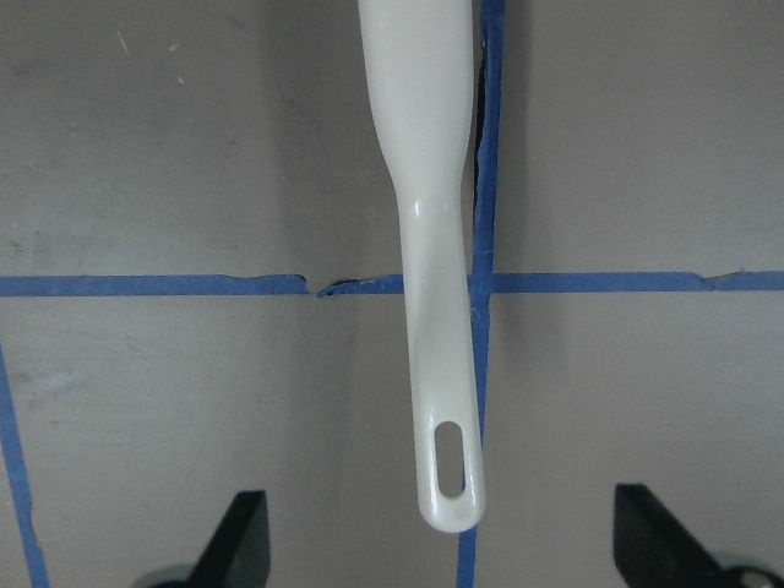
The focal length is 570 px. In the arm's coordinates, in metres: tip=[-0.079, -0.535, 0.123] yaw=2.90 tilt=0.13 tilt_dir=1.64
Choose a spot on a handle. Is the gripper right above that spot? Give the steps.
Handle: pixel (418, 42)
Where the gripper would land: (423, 427)
Offset right in the image ≈ 0.002 m
Offset up in the image ≈ 0.133 m
Image right, in the arm's axes = (cos(yaw), sin(yaw)) = (cos(2.90), sin(2.90)) = (-0.971, 0.239)
Image up, in the arm's axes = (-sin(yaw), cos(yaw)) = (-0.239, -0.971)
Move = offset right * image right + offset up * image up = 0.002 * (-0.971, 0.239) + 0.133 * (-0.239, -0.971) = (-0.034, -0.129) m
Target = tip + move = (-0.079, -0.535) + (-0.034, -0.129) = (-0.113, -0.664) m
Length of the move = sqrt((-0.034)^2 + (-0.129)^2) = 0.133 m
Lined up (within 0.02 m)? 0.133 >= 0.02, so no
